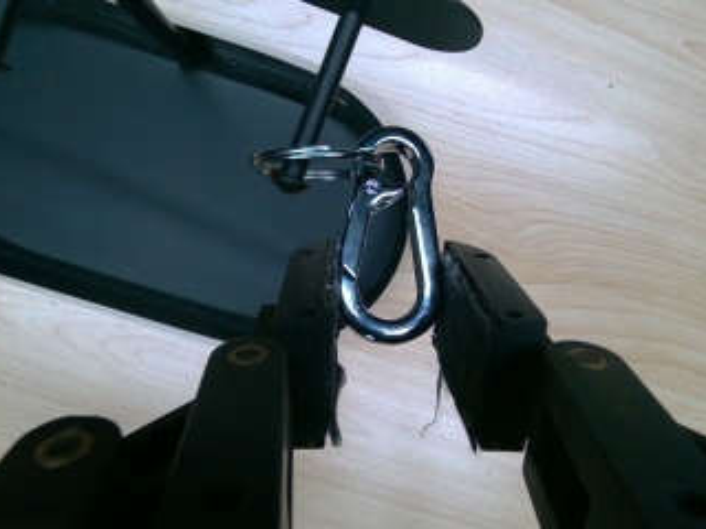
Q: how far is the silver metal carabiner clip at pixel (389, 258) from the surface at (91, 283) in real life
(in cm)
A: Approximately 18.0 cm.
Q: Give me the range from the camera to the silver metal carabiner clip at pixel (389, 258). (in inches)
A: I'd say 11.4 in.
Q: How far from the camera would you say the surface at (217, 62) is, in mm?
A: It's 274 mm away.
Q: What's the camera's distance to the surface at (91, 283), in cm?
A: It's about 28.6 cm away.
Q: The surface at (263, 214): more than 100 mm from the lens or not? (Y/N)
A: Y
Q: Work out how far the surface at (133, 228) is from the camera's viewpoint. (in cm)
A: Close to 28.5 cm.
